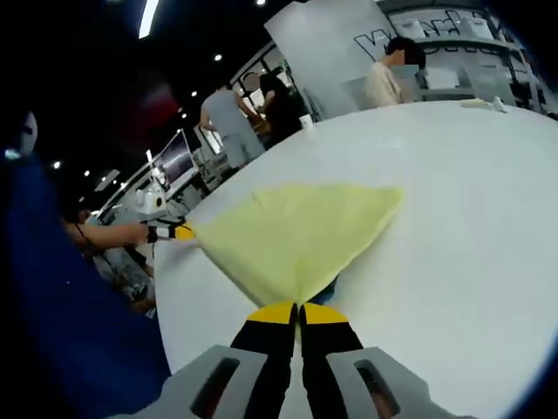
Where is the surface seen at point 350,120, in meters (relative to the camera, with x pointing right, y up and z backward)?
(0.295, 0.462, -0.759)

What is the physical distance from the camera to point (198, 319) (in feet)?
0.677

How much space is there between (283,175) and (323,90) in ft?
8.014

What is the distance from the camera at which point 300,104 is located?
2.357 meters

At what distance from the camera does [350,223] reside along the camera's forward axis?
0.200 m

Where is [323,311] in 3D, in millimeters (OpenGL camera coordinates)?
(19, -52, -93)

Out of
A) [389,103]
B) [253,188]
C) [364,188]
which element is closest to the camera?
[364,188]

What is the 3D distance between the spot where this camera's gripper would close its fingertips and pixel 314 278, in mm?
34

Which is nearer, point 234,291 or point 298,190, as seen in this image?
point 234,291

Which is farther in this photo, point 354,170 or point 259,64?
point 259,64

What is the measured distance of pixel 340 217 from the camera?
8.48 inches

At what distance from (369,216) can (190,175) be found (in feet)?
2.844

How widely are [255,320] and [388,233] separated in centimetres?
16.6

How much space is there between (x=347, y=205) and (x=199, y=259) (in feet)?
0.985

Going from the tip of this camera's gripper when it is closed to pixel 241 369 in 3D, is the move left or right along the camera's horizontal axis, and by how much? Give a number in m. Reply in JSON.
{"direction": "left", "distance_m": 0.027}

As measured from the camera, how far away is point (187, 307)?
0.236m

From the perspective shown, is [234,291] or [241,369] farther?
[234,291]

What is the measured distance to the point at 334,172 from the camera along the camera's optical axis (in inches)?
14.57

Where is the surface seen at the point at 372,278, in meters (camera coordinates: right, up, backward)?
(0.078, -0.056, -0.154)

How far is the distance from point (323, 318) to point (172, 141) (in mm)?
1114

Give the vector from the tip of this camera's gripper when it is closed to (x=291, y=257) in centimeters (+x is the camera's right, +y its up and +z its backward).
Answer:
(-0.8, 1.2, -7.1)

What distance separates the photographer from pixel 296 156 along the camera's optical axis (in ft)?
1.988

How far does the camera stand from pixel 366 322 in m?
0.123

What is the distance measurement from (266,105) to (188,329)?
226.5cm

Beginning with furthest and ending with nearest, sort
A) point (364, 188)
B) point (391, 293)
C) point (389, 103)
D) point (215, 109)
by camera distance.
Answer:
point (215, 109)
point (389, 103)
point (364, 188)
point (391, 293)

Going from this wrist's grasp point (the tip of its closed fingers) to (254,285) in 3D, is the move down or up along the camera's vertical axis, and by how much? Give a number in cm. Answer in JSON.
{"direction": "down", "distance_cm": 2.5}

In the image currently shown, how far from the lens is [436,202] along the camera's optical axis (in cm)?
17.4
